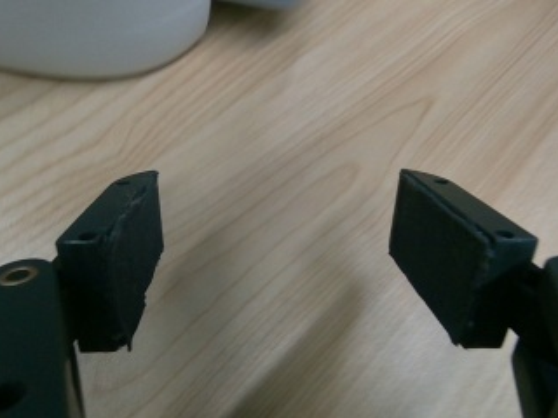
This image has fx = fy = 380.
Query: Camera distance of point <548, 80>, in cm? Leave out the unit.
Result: 17.4
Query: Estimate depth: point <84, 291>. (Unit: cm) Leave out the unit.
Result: 6.9
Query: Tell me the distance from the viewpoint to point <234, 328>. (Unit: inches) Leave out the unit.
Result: 4.2
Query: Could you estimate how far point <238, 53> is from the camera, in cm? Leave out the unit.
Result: 15.5
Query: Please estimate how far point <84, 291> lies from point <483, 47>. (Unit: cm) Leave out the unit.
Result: 19.2
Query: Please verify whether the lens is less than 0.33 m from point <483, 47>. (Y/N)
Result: Y
